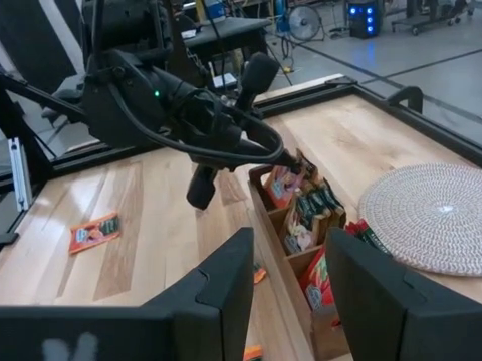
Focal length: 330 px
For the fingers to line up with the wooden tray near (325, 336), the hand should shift 44 mm to the right.
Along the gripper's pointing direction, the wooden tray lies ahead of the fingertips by 106 mm.
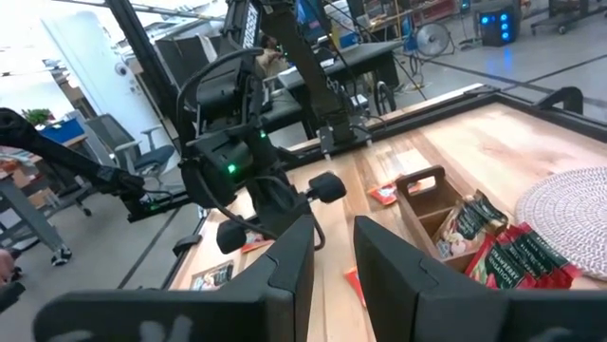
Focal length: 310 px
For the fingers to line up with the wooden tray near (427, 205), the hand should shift 167 mm to the right.
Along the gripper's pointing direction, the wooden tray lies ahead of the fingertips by 305 mm.
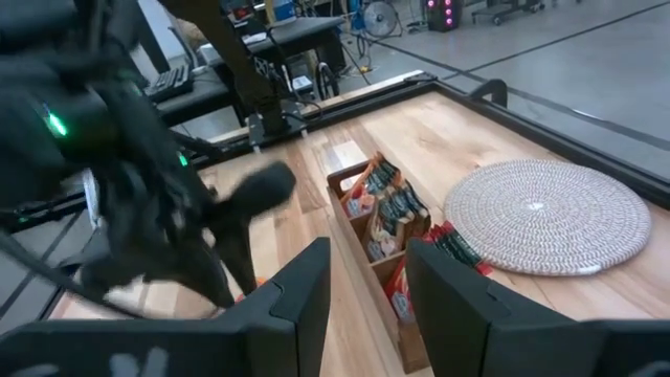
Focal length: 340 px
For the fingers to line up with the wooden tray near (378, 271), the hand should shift 29 mm to the right.
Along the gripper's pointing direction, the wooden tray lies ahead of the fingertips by 174 mm.
